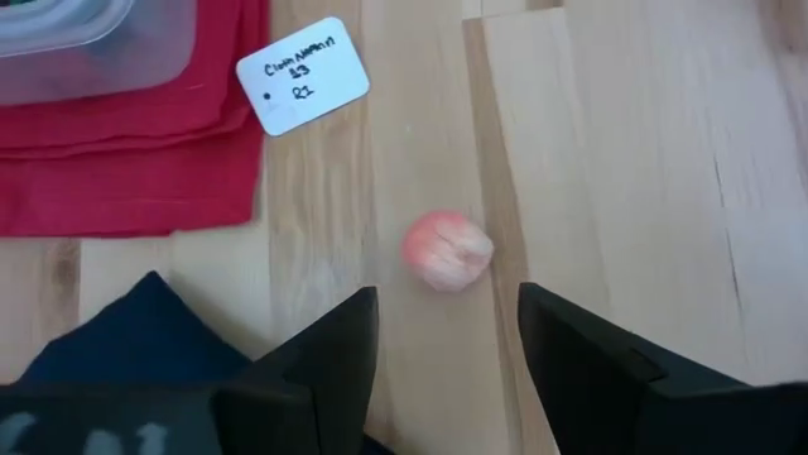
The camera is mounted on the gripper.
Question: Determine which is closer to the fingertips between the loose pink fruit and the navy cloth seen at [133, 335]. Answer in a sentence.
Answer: It's the loose pink fruit that's closer.

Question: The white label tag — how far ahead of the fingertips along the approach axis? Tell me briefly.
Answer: About 92 mm, forward only.

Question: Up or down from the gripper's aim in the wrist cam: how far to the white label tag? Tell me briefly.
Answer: Just 59 mm up.

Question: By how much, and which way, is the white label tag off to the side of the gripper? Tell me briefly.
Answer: Estimate: 56 mm left.

